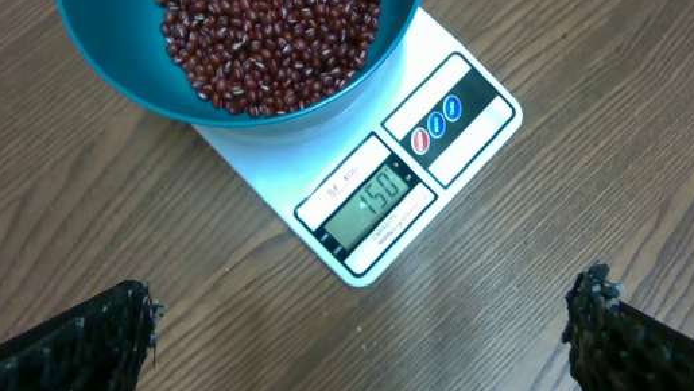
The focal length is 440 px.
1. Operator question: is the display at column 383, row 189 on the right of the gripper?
yep
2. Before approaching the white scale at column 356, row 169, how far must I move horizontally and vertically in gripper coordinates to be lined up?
0.5 cm left / 5.0 cm down
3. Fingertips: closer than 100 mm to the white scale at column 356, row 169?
nope
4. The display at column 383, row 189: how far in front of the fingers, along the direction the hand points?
15.3 cm
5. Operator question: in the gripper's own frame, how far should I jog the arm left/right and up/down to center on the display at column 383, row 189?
1.1 cm right / 6.2 cm down
